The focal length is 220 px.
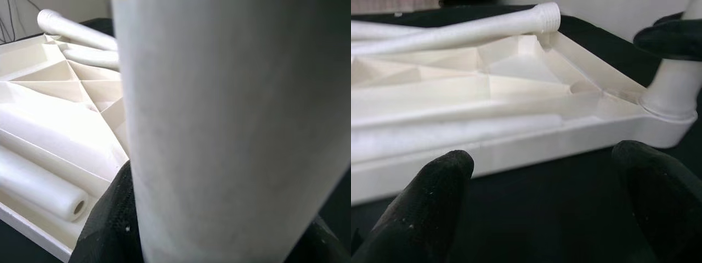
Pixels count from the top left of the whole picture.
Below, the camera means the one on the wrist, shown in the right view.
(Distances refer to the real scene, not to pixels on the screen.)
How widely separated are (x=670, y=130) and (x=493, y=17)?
312mm

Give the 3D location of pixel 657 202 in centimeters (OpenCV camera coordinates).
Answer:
(4.1, 2.3, 7.1)

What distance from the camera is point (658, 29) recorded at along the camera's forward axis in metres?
0.163

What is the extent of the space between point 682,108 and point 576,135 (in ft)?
0.338

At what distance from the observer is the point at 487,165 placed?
181 mm

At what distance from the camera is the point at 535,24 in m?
0.381

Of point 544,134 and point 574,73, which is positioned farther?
point 574,73

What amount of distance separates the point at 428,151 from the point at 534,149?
0.272ft

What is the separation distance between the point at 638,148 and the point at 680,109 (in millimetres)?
157

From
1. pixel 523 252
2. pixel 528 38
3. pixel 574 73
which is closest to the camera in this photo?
pixel 523 252

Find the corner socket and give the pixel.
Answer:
[666, 132]

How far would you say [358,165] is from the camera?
0.464 ft

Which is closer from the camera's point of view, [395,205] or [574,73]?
[395,205]

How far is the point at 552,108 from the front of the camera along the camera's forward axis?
0.769ft

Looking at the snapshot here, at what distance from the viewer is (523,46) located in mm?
401

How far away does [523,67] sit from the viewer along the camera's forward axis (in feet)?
1.202

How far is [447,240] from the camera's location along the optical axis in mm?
68

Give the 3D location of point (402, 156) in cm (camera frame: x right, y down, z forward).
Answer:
(-8.5, 1.7, 15.0)
